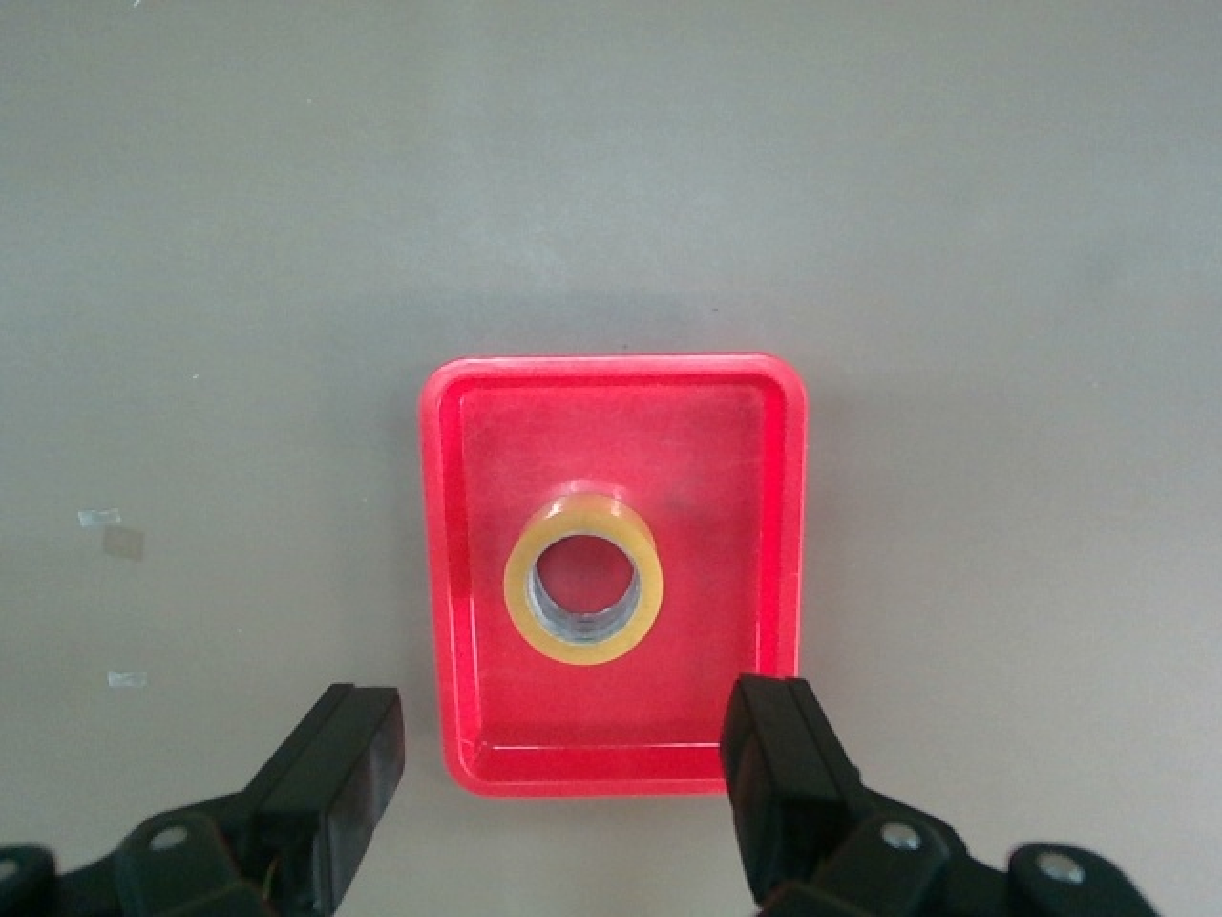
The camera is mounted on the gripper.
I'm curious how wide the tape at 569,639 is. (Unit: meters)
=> about 0.108 metres
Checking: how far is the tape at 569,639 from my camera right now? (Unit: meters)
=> about 0.525 metres
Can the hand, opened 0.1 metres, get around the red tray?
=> no
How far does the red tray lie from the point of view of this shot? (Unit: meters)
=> about 0.537 metres
